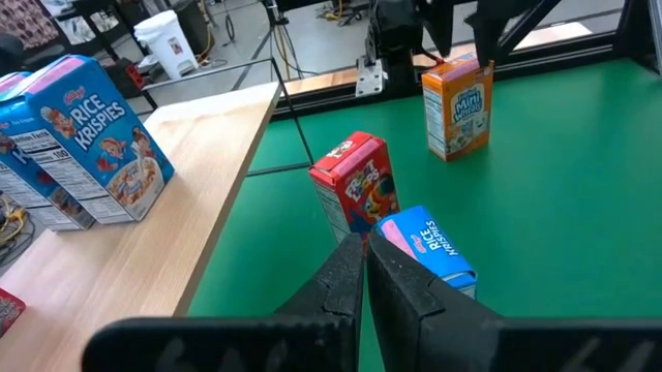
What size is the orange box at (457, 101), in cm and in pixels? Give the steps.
Real size ≈ 13.0 cm
Edge pixels: (457, 58), (457, 157)
Apparent size = 157 − 58 = 99 px
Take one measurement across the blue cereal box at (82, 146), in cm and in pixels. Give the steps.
Real size ≈ 8.4 cm
Edge pixels: (53, 178), (125, 101)
Apparent size = √((125 − 53)² + (178 − 101)²) = 105 px
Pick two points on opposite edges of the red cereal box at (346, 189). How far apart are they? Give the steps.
Real size ≈ 7.9 cm
Edge pixels: (321, 200), (391, 172)
Apparent size = √((391 − 321)² + (200 − 172)²) = 75 px
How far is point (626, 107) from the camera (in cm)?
45.3
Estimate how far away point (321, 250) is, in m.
0.411
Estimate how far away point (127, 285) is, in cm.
24.1
